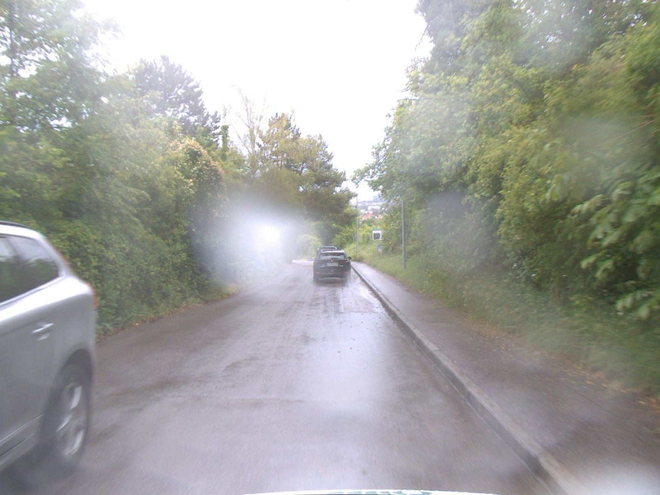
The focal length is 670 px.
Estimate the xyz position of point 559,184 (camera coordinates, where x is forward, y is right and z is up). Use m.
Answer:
(6.61, 2.30, 0.60)

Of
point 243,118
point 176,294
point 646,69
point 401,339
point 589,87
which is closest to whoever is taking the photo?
point 646,69

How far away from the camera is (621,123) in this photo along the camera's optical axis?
20.9ft

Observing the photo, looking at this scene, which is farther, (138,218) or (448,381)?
(138,218)

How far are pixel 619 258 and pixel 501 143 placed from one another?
3440mm

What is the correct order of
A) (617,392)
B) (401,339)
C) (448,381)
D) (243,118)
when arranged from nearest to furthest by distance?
1. (617,392)
2. (448,381)
3. (401,339)
4. (243,118)

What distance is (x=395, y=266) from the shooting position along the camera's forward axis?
32.3 m

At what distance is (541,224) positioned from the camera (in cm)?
954

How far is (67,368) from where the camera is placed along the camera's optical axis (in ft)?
14.9

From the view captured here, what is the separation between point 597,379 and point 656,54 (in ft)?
11.1

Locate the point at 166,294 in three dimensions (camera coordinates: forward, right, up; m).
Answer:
(15.86, -3.87, -1.06)

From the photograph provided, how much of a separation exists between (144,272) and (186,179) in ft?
8.96

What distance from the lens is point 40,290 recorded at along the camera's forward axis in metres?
4.27

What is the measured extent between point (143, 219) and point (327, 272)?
51.2ft

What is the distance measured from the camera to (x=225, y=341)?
11.2 m

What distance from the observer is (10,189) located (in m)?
9.81

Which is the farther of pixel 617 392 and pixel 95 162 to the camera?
pixel 95 162

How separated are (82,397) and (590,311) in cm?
624

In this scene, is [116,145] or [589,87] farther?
[116,145]

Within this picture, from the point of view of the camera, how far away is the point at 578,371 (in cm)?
759

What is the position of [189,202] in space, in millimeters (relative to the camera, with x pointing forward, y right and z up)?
(17448, -3676, 1124)

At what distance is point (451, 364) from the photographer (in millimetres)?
8481

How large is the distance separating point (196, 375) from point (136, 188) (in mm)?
6818
